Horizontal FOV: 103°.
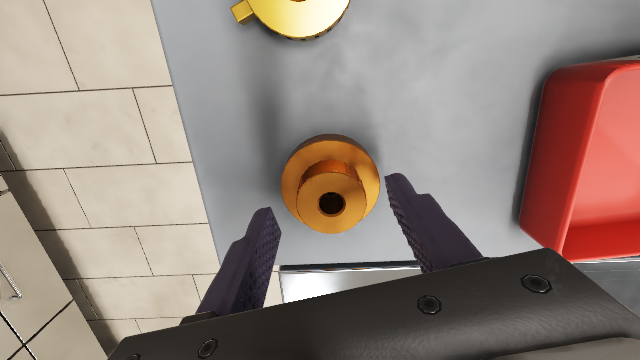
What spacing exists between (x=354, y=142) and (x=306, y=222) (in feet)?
0.198

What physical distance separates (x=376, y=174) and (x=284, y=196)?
63 mm

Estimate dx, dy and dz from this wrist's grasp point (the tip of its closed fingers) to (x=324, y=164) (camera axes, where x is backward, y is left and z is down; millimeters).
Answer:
(-5, 3, -25)

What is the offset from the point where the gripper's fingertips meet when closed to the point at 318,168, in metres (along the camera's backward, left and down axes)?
(-0.002, 0.007, -0.022)

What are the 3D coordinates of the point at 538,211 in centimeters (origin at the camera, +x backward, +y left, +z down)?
(-17.7, -15.0, 2.2)

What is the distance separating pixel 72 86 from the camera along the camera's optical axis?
39.36 inches

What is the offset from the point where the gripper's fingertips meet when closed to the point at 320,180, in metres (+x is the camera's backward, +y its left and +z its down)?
(0.005, 0.006, -0.015)

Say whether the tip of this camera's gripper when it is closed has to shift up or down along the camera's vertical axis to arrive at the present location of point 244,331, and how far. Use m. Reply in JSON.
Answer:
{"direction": "down", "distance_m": 0.020}

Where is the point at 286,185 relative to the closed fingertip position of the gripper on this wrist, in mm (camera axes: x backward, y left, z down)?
(-21, 28, -11)

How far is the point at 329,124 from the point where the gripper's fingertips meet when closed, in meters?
0.057

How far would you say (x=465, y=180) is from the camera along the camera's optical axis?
190 mm

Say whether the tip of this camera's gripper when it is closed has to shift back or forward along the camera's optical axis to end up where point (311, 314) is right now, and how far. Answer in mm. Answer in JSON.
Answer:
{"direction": "back", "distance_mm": 92}

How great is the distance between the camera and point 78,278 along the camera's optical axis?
1388 mm

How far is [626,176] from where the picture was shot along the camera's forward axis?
0.183 metres

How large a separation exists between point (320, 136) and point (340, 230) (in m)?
0.063

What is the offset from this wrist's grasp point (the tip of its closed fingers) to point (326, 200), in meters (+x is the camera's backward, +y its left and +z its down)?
(-0.021, 0.002, -0.001)

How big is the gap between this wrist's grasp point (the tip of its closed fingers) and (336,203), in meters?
0.016

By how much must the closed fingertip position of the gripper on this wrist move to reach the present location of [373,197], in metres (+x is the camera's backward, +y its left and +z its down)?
(-0.024, -0.030, -0.003)

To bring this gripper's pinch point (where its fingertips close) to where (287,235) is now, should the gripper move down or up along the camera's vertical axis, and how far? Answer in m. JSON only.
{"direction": "down", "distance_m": 0.030}

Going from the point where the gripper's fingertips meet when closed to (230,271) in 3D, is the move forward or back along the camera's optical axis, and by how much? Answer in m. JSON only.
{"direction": "back", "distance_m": 0.048}
